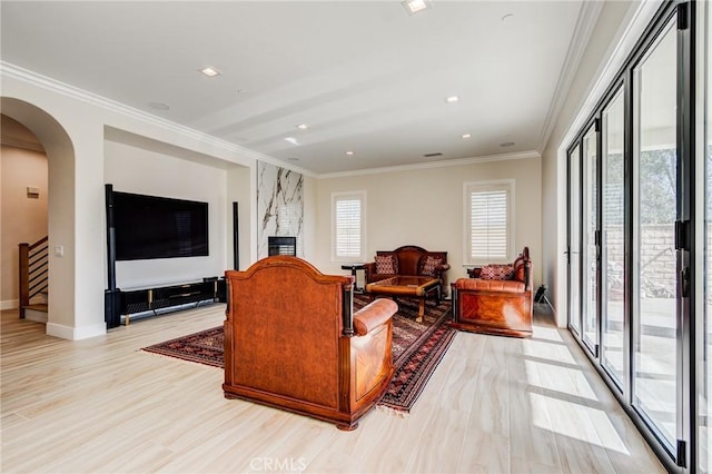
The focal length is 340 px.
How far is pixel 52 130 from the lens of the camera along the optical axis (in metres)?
3.96

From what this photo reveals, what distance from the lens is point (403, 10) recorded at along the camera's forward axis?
101 inches

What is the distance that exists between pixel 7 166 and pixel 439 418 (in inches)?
308

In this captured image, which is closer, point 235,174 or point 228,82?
point 228,82

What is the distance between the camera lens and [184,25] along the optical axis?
277 cm

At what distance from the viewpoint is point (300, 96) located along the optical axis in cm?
407

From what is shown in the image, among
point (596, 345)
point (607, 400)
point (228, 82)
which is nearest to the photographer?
point (607, 400)

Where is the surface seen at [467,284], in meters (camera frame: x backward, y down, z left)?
(-4.43, 0.61, -1.44)

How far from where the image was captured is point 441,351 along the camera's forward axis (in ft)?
11.8

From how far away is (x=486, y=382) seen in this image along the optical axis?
9.32 feet

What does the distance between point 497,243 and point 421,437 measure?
18.3 ft

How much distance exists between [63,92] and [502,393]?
536 centimetres

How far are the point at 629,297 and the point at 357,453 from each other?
1972 mm

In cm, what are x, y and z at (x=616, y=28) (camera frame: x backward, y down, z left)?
(-209, -127, -159)

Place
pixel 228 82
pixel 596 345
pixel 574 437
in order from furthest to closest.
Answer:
pixel 228 82 > pixel 596 345 > pixel 574 437

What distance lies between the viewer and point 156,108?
14.6 ft

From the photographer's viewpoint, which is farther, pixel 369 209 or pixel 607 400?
pixel 369 209

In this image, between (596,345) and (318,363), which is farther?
(596,345)

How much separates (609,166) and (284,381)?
304 cm

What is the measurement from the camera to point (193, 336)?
13.7 ft

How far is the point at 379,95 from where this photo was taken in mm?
4031

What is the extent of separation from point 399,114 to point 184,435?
4.15 meters

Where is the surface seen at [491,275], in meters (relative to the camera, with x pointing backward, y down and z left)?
(-4.70, 0.53, -1.85)
